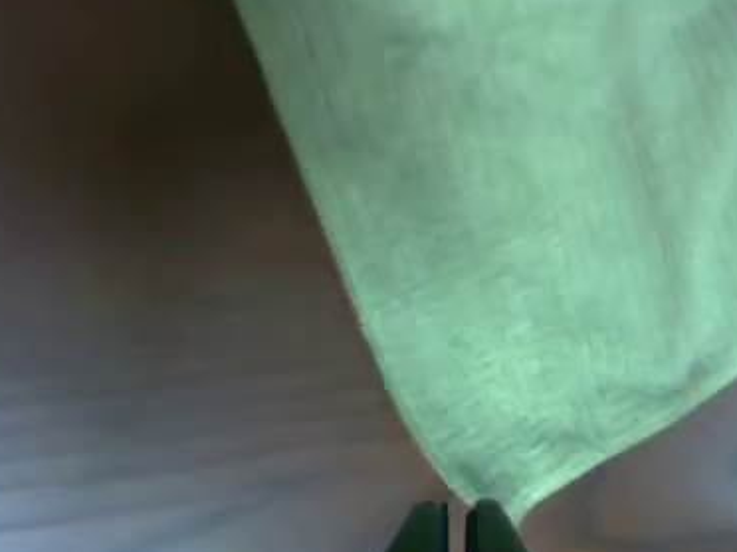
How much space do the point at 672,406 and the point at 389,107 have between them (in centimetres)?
16.7

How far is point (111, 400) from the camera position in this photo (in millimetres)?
180

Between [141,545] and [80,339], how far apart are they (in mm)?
59

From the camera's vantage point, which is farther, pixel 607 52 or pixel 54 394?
pixel 607 52

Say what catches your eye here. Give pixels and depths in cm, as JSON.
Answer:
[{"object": "green cloth", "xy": [607, 244], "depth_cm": 23.7}]

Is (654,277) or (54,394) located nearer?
(54,394)

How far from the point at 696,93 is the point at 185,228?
205 millimetres

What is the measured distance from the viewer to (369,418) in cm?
20.6

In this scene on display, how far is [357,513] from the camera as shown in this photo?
0.672 ft

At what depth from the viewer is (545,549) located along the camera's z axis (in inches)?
9.11

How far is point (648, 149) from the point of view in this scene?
24.3 cm

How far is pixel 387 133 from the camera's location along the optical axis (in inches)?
8.08

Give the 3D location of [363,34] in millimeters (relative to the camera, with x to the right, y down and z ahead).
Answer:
(-1, -74, 202)

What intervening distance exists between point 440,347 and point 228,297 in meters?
0.07

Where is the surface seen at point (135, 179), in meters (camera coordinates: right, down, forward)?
(-0.061, -0.026, 0.181)

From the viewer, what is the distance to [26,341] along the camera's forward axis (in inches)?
6.81

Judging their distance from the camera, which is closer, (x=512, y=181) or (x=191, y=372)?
(x=191, y=372)

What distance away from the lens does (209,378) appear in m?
0.19
